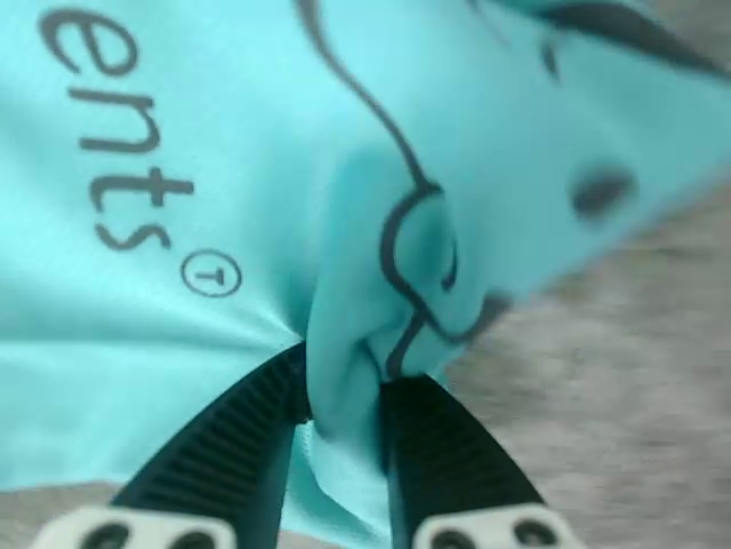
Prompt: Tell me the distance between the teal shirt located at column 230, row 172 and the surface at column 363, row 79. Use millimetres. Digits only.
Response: 34

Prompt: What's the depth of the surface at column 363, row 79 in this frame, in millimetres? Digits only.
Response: 93

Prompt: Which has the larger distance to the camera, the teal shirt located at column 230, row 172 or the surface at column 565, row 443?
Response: surface at column 565, row 443

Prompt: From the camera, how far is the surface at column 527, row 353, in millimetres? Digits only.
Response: 140

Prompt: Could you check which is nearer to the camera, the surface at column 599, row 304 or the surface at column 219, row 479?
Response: surface at column 219, row 479

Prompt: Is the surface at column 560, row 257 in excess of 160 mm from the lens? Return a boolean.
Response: False

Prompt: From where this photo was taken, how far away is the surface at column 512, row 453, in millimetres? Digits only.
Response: 167

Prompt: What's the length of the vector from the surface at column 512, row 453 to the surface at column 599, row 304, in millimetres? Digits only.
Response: 64

